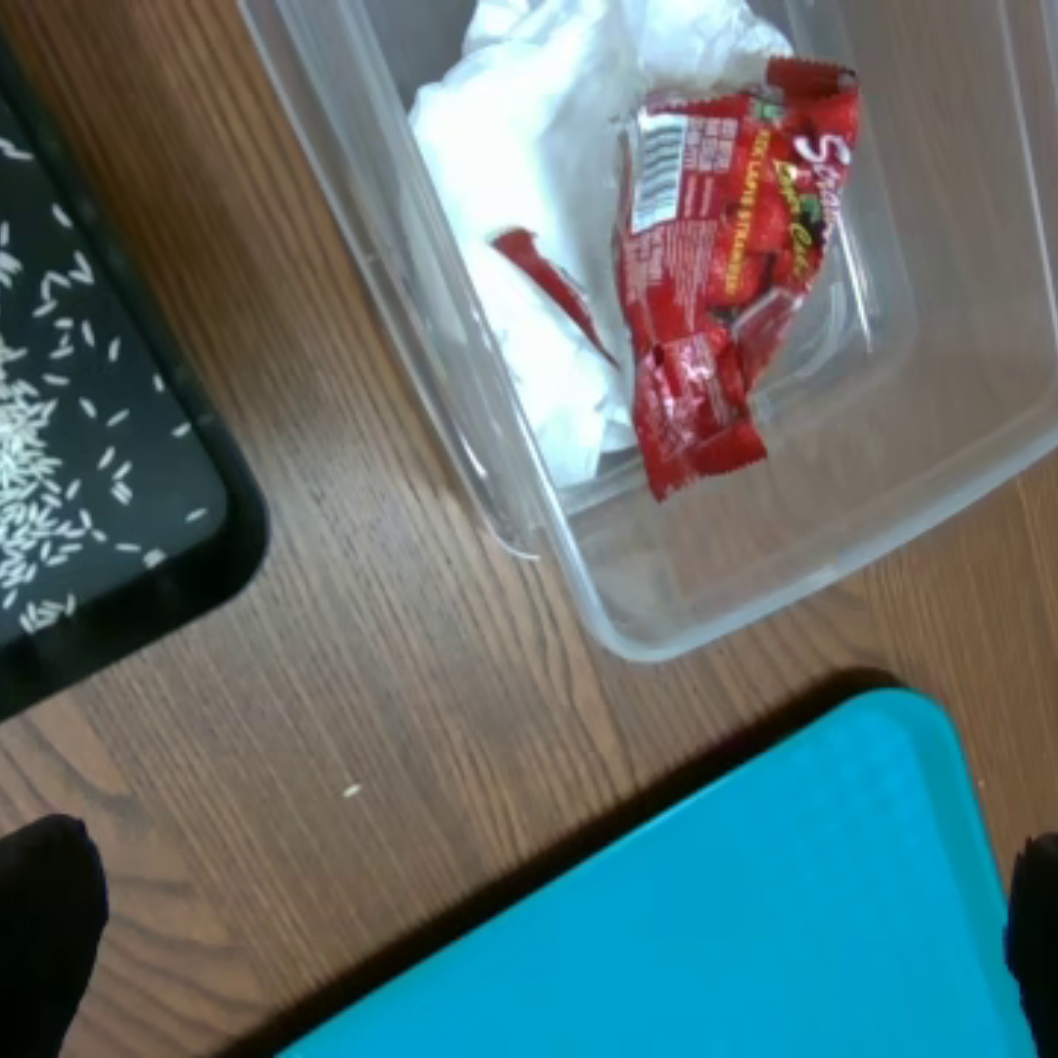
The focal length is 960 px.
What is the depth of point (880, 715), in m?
0.42
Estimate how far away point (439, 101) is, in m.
0.26
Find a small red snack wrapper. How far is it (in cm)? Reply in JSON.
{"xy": [736, 157], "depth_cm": 26.7}
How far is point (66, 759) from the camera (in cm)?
30.3
